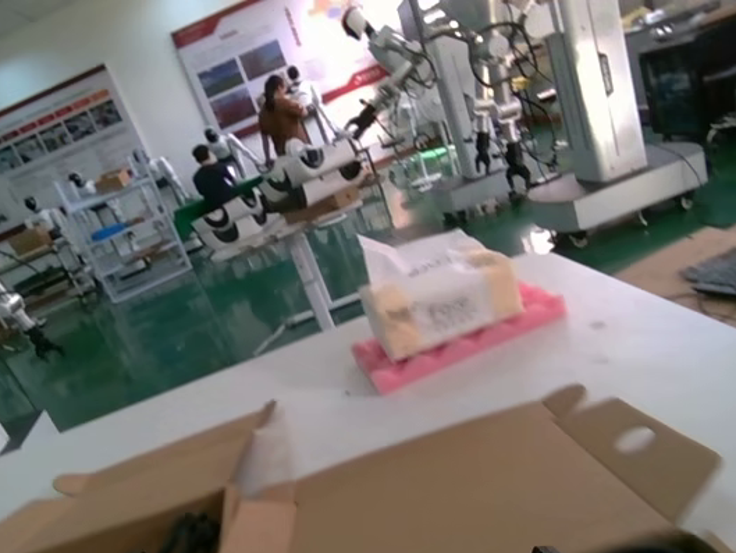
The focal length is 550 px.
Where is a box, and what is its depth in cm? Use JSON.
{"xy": [400, 546], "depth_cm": 35.8}
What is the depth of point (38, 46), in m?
6.043
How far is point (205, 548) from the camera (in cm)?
44.3
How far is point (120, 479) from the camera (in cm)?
65.9
